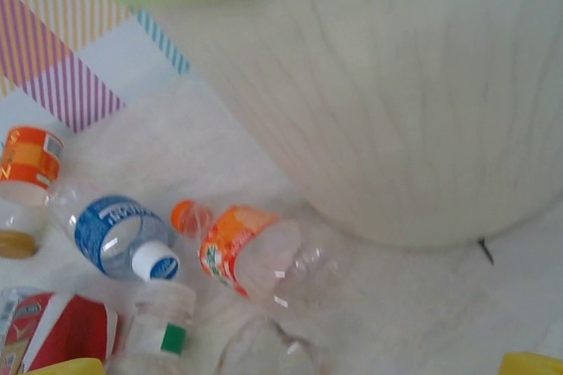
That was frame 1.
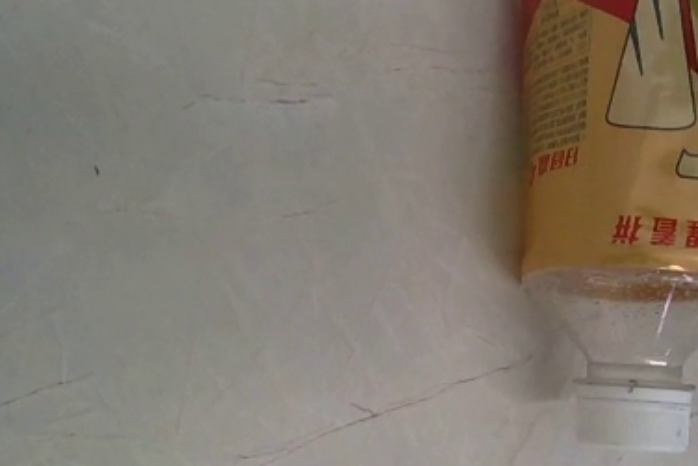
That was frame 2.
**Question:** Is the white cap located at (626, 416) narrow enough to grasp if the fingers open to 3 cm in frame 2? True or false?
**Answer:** true

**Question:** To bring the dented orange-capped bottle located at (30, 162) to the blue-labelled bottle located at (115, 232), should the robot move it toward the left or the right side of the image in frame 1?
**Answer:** right

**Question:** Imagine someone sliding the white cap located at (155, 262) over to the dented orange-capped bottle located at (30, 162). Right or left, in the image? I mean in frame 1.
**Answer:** left

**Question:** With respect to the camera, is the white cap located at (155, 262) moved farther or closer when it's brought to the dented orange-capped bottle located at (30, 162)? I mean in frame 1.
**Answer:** farther

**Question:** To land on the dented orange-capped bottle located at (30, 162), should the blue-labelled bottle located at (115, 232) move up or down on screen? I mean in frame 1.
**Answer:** up

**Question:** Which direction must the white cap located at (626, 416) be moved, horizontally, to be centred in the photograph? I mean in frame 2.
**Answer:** left

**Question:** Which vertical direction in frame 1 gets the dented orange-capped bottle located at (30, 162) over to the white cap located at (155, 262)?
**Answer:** down

